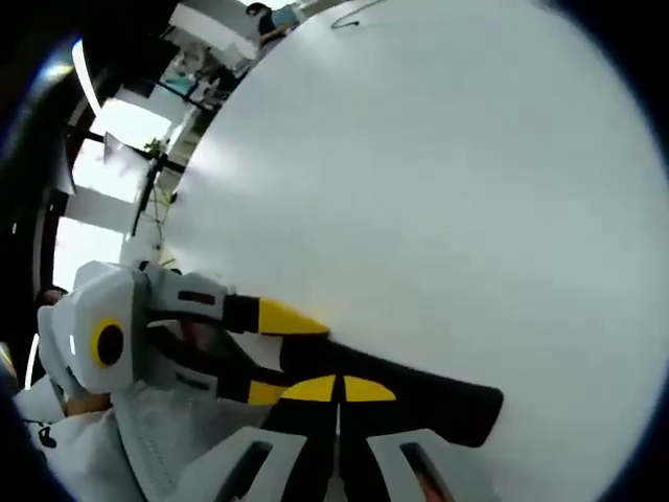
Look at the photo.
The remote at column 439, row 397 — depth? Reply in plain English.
The remote at column 439, row 397 sits 9.9 cm from the camera.
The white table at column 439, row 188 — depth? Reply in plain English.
The white table at column 439, row 188 sits 13.1 cm from the camera.
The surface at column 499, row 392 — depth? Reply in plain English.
The surface at column 499, row 392 sits 8.3 cm from the camera.
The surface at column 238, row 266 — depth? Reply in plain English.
The surface at column 238, row 266 sits 23.2 cm from the camera.
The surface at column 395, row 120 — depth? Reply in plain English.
The surface at column 395, row 120 sits 15.8 cm from the camera.
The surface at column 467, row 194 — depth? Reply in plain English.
The surface at column 467, row 194 sits 12.0 cm from the camera.
